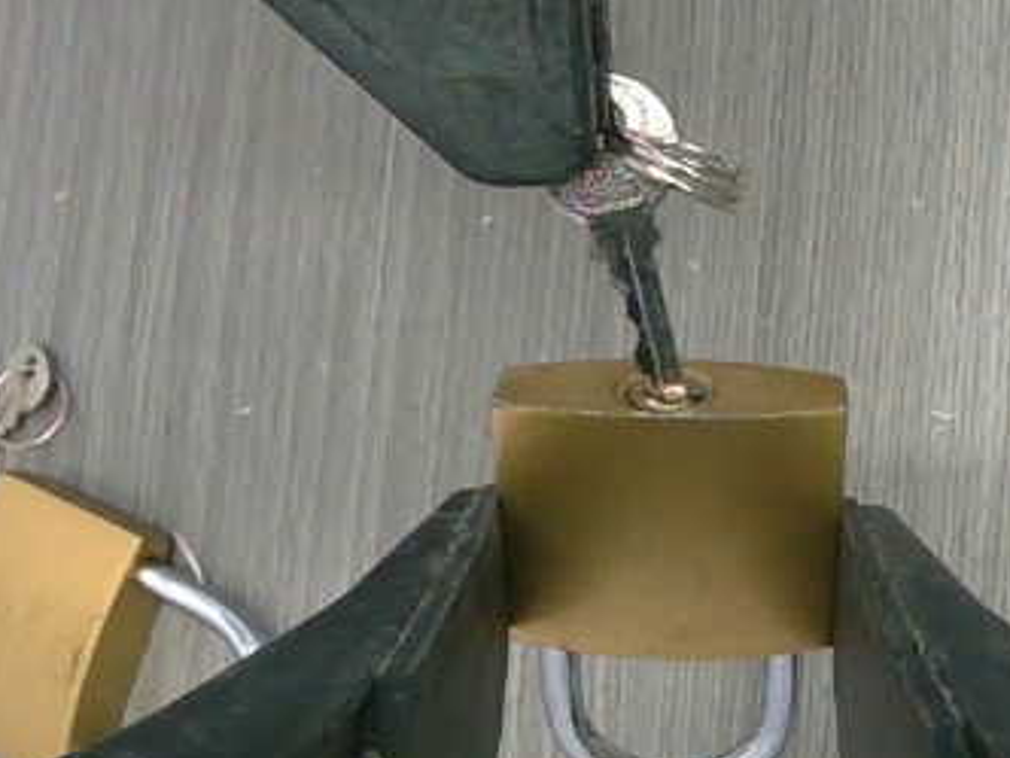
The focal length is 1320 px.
**5.5cm of clearance, enough for the brass padlock at pixel (664, 500)?**
yes

**between the key at pixel (19, 394) and the brass padlock at pixel (664, 500) which is further from camera**
key

**Distance of the brass padlock at pixel (664, 500) relative to the key at pixel (19, 394) (centimeters)? Number only.**
27

